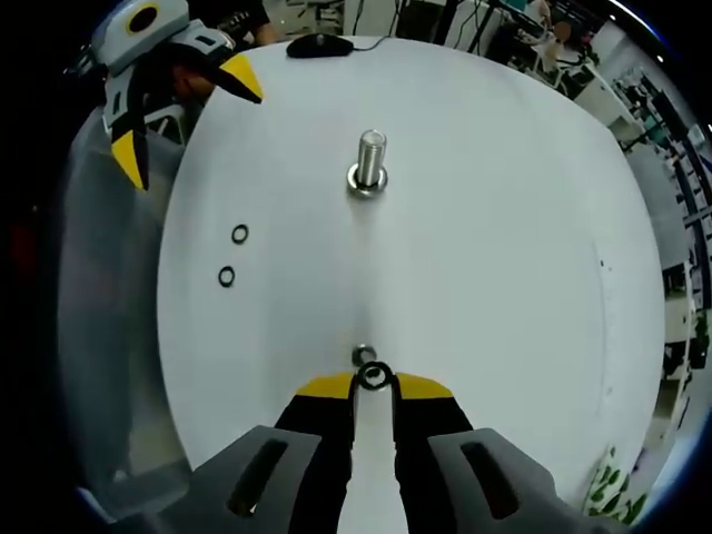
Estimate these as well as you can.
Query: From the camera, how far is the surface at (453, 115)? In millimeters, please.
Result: about 241 mm
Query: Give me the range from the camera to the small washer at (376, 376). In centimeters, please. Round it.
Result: about 13 cm
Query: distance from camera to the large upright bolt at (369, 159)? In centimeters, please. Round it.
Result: about 16 cm
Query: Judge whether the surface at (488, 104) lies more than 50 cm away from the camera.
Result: no
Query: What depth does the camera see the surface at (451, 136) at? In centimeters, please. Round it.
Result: about 23 cm
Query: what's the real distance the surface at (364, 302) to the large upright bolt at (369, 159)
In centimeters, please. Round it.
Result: about 11 cm
